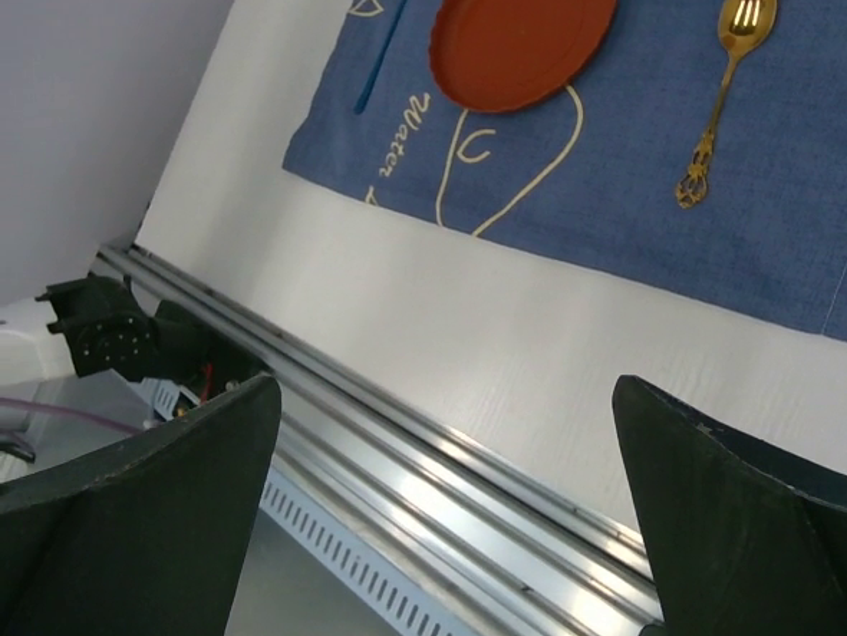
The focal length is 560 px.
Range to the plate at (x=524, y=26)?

Maybe 48.0 cm.

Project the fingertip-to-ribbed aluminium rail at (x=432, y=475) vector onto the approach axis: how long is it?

It's 10.2 cm.

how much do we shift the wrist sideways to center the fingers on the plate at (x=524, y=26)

6.1 cm right, more or less.

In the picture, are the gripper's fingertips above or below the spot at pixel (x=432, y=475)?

In the picture, the gripper's fingertips are above the spot at pixel (x=432, y=475).

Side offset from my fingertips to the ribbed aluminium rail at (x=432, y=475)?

From here, 1.7 cm left.

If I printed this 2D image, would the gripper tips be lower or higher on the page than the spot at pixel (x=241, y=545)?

In the 2D image, the gripper tips appear higher than the spot at pixel (x=241, y=545).

